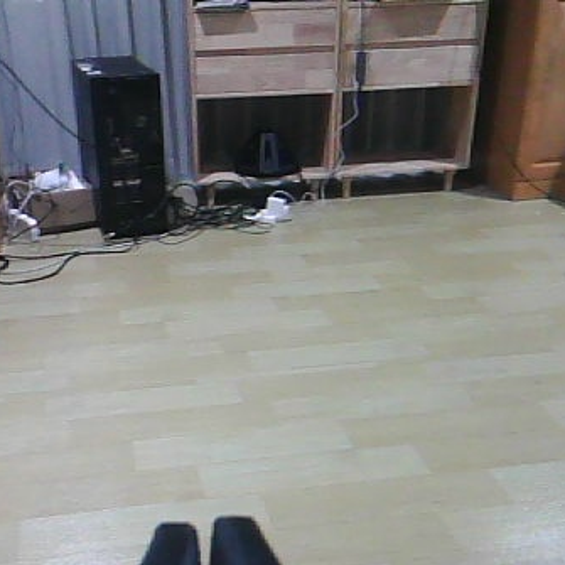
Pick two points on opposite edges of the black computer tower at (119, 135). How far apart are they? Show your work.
True size: about 66.0 cm
Opposite edges: (114, 57), (127, 237)
Apparent size = sqrt((127 - 114)^2 + (237 - 57)^2) = 180 px
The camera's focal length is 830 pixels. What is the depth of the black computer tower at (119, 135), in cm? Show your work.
Distance from the camera = focal length * true size / apparent size = 830 * 66.0 / 180 = 304.3 cm
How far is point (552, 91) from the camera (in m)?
3.284
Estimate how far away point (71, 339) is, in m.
2.355
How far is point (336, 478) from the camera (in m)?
1.710
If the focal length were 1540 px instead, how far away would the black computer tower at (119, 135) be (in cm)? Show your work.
Distance from the camera = focal length * true size / apparent size = 1540 * 66.0 / 180 = 564.7 cm
